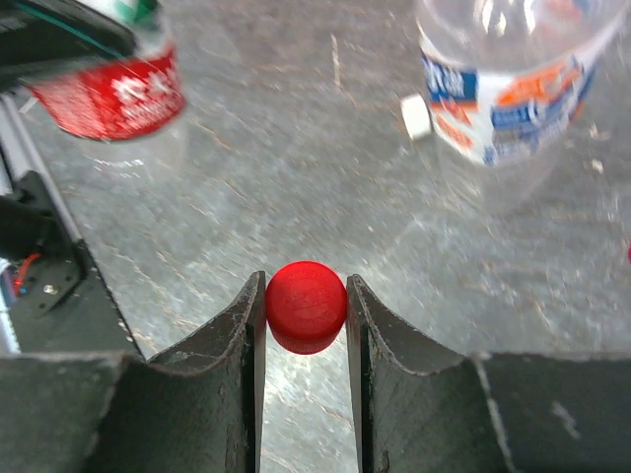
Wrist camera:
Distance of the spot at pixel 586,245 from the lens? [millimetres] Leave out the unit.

240

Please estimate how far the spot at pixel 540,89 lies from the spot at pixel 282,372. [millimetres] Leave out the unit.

239

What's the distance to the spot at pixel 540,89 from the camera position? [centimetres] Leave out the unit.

14.5

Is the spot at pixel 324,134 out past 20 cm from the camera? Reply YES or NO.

YES

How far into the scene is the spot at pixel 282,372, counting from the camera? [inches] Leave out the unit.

11.3

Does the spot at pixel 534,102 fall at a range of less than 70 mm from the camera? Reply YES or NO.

NO

